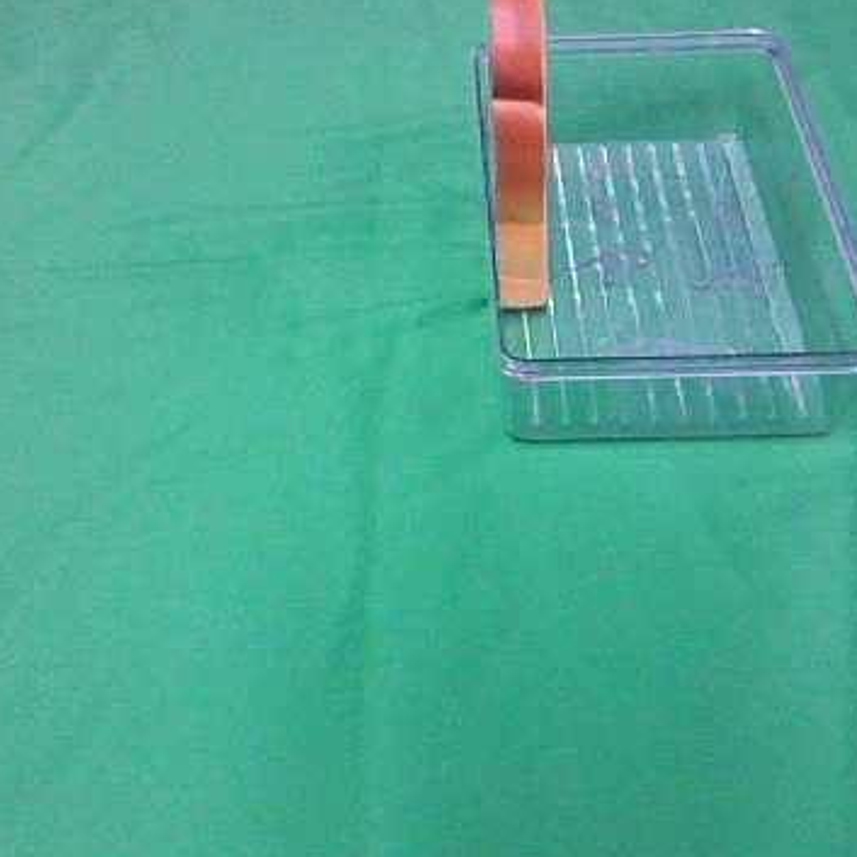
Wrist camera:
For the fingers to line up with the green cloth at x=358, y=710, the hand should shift one centimetre left.
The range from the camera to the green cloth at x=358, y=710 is thirty-eight centimetres.
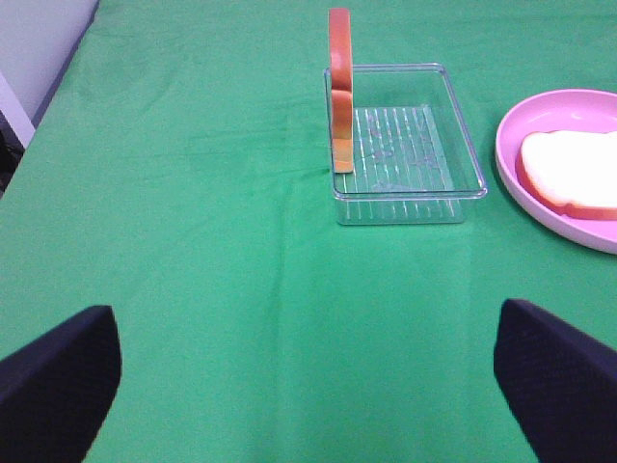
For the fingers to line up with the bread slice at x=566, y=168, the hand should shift twenty-five centimetres right.
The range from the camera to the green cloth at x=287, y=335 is thirty-eight centimetres.
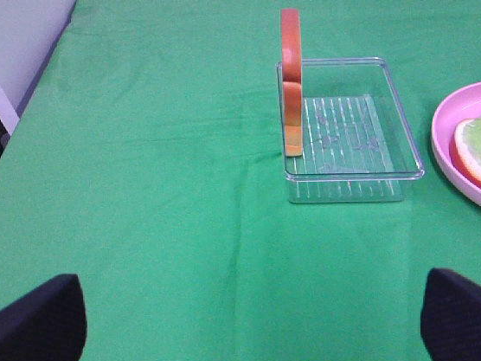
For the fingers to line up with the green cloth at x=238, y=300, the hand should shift one centimetre left.
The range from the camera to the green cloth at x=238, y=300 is thirty-eight centimetres.
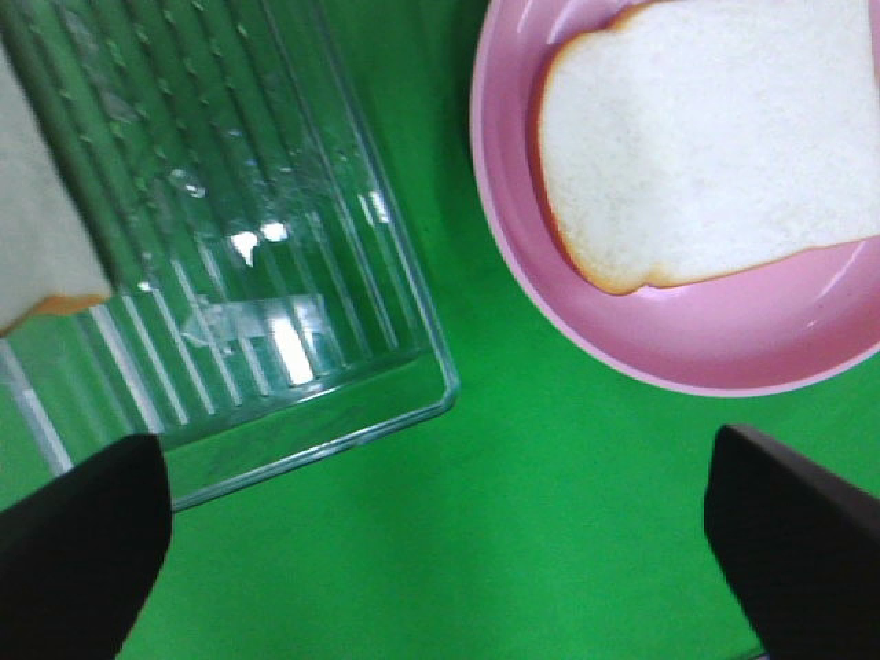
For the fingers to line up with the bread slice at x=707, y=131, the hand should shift ten centimetres right.
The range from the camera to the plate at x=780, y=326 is twenty-nine centimetres.
